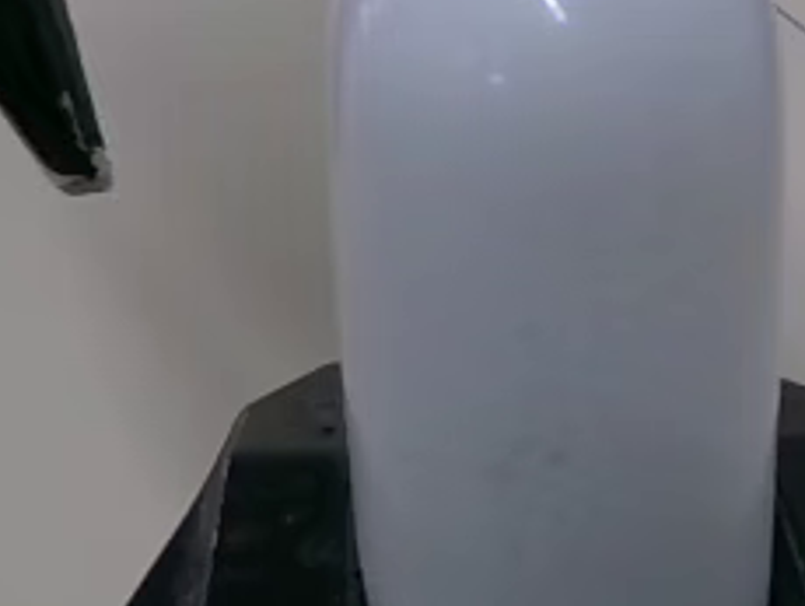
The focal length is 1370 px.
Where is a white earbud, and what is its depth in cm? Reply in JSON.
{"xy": [558, 82], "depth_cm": 6.1}
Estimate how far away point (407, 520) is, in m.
0.067
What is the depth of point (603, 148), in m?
0.061
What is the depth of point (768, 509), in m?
0.069
